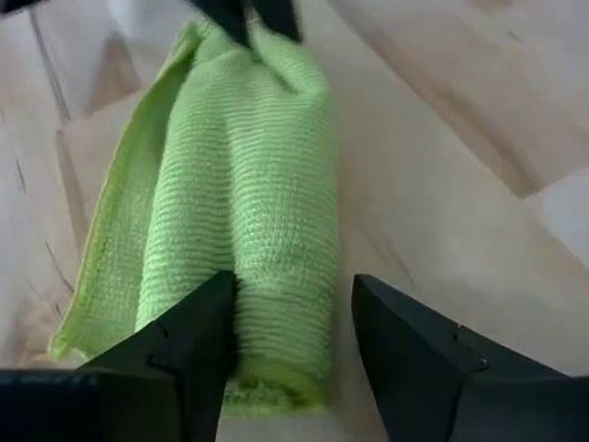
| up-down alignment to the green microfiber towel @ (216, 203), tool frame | up: 2 centimeters |
